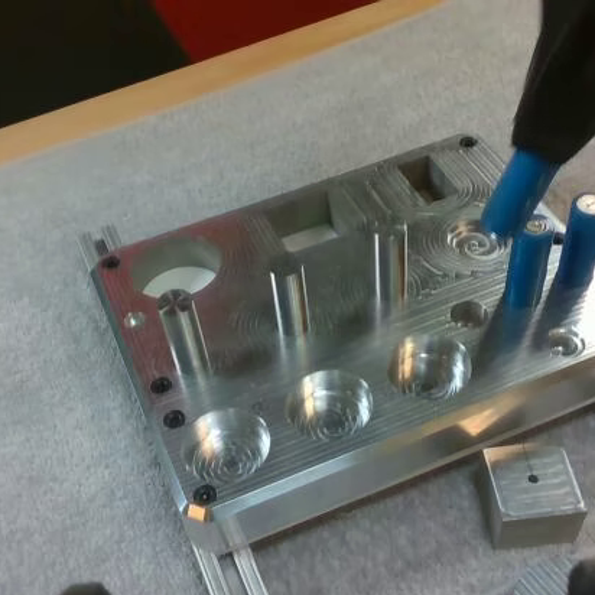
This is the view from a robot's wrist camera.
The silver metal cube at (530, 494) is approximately 4.5 centimetres in width.
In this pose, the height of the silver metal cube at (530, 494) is 2.9 centimetres.
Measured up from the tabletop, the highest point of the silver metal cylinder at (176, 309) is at 10.3 centimetres.
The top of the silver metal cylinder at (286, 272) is 10.1 centimetres above the tabletop.
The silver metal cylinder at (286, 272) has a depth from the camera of 40.9 centimetres.
